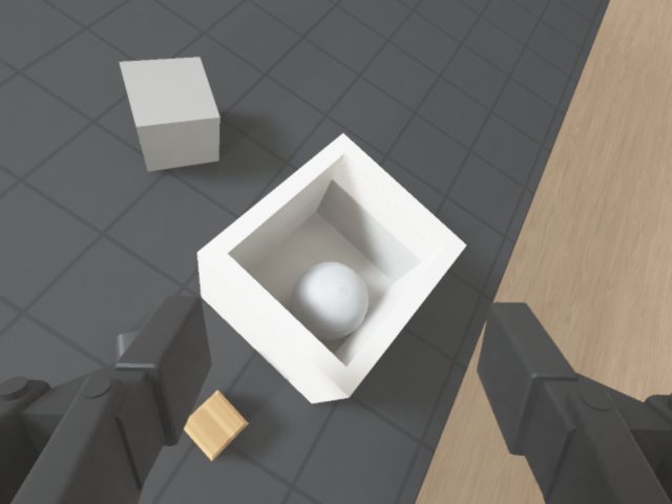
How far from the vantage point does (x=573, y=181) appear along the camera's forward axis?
63.31 inches

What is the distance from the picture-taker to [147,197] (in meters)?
0.229

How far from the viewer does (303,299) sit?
0.643ft

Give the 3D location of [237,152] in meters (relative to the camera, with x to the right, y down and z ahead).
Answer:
(-0.061, -0.062, 0.256)

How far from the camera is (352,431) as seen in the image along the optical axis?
21.3 centimetres

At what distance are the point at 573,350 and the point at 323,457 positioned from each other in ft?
4.485

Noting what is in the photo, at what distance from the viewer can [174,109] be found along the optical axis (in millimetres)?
208

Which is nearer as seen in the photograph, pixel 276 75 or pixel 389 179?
pixel 389 179

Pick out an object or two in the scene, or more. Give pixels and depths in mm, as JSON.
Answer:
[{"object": "ball", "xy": [330, 300], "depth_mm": 192}, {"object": "bin", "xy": [315, 230], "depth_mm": 247}, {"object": "cube", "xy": [214, 424], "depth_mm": 179}, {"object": "block", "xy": [172, 111], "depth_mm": 207}]

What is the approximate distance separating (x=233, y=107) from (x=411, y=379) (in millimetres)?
202

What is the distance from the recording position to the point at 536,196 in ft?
4.988

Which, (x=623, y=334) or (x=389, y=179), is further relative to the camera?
(x=623, y=334)

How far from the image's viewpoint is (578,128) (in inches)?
68.33

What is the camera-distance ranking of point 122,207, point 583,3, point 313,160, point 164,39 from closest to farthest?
point 313,160 < point 122,207 < point 164,39 < point 583,3

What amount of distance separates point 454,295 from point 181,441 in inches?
6.84

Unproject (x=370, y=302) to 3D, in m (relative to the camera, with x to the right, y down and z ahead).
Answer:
(0.020, 0.030, 0.239)

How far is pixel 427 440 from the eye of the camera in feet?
0.729

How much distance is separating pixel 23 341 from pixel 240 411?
0.105 m
